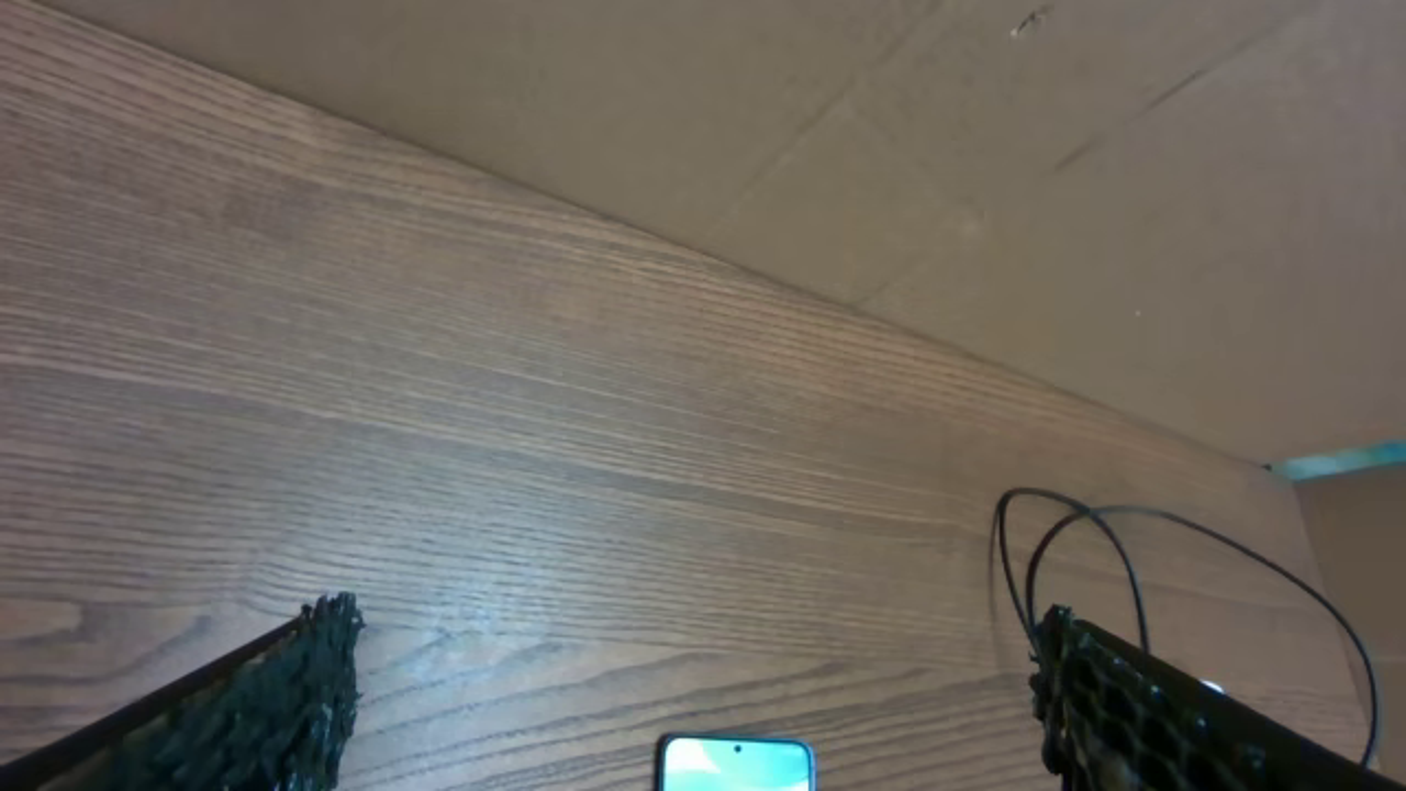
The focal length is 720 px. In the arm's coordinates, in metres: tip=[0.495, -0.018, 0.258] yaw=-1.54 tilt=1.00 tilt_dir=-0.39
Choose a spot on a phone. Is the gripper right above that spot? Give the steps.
Phone: at (710, 754)
Spot straight below the gripper: (367, 687)
Gap right in the picture ~ 0.166 m
Gap up in the picture ~ -0.028 m
Picture right, in the arm's axes = (cos(yaw), sin(yaw)) = (cos(-1.54), sin(-1.54)) = (0.031, -1.000)
Picture up, in the arm's axes = (-sin(yaw), cos(yaw)) = (1.000, 0.031)
Move = gap right * picture right + gap up * picture up = 0.166 * (0.031, -1.000) + (-0.028) * (1.000, 0.031) = (-0.023, -0.167) m
Target = tip + move = (0.495, -0.018) + (-0.023, -0.167) = (0.472, -0.185) m
Distance to move = sqrt((-0.023)**2 + (-0.167)**2) = 0.169 m
Lined up (within 0.02 m)? 0.169 >= 0.02, so no
